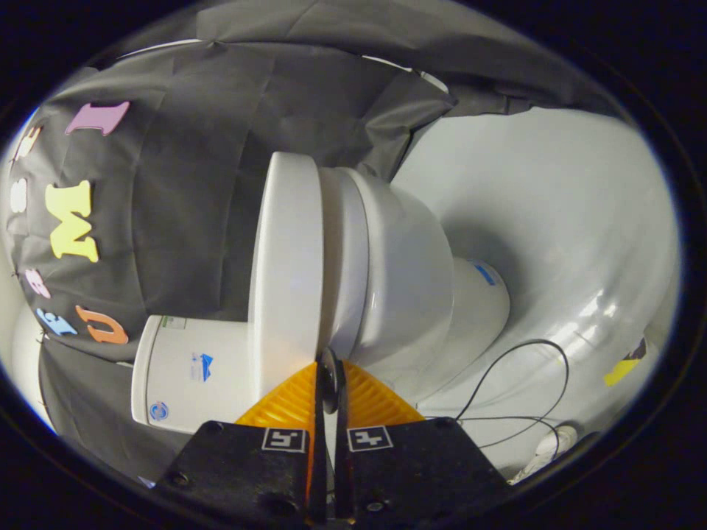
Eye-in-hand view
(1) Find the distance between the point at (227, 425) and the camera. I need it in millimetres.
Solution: 59 millimeters.
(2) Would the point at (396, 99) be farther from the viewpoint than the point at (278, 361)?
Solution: Yes.
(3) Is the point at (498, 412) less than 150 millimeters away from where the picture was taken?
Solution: No.
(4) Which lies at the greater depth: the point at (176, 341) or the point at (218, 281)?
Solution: The point at (218, 281).
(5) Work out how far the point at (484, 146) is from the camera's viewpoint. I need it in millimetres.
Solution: 502 millimeters.
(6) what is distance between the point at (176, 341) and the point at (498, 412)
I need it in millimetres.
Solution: 764 millimeters.
